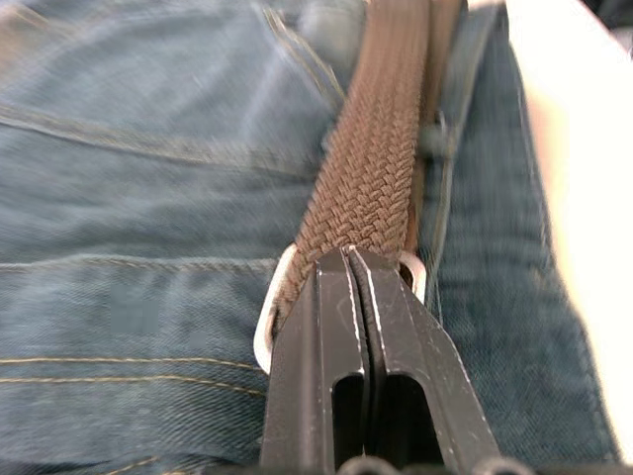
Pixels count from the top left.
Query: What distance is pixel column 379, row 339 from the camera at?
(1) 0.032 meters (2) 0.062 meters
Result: 2
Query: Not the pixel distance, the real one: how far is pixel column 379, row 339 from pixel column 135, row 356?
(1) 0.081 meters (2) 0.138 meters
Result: 1
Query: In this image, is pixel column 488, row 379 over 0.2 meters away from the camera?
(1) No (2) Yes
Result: 1
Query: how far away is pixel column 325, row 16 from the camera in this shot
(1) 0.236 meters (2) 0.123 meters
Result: 1
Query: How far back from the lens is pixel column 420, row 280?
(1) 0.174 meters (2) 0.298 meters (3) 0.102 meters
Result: 3
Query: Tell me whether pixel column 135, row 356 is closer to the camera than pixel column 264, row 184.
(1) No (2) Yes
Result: 2
